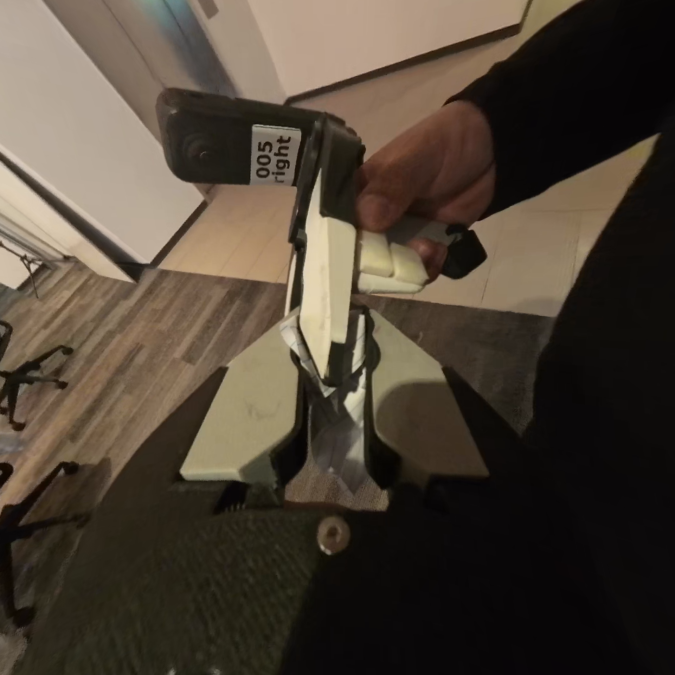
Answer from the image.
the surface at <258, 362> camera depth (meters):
0.096
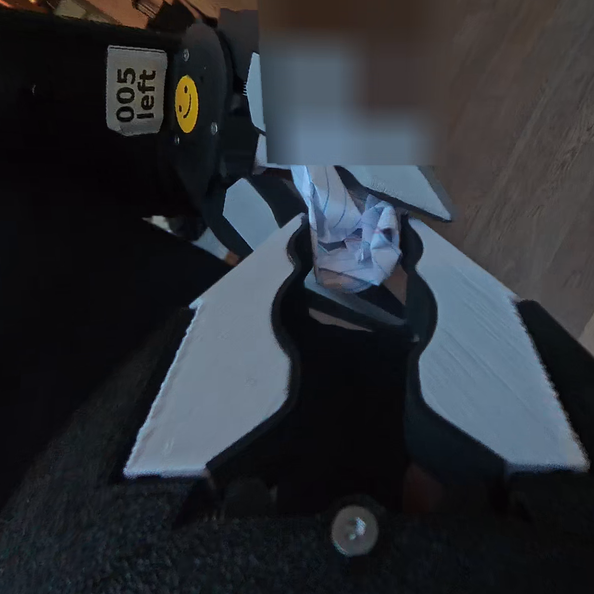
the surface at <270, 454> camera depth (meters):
0.073
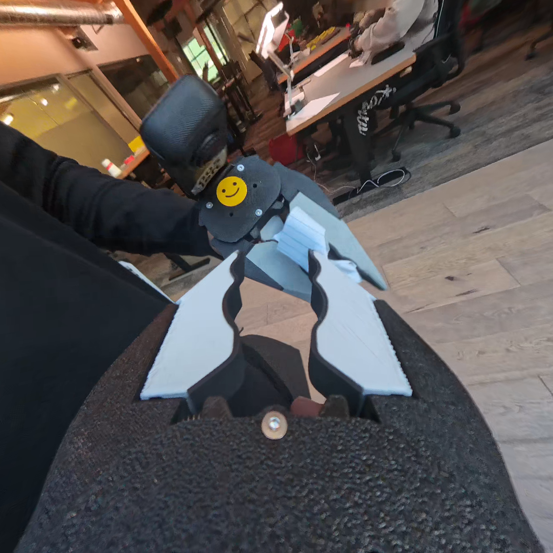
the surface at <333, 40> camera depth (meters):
2.104
